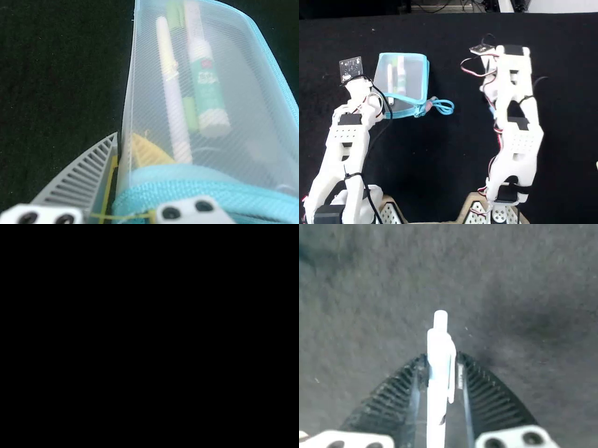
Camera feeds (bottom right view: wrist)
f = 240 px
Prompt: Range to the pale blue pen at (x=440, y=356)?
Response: Depth: 5.1 in.

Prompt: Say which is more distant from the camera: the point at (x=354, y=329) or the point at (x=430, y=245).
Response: The point at (x=354, y=329).

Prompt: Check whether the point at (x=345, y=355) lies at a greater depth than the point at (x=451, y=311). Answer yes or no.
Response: Yes.

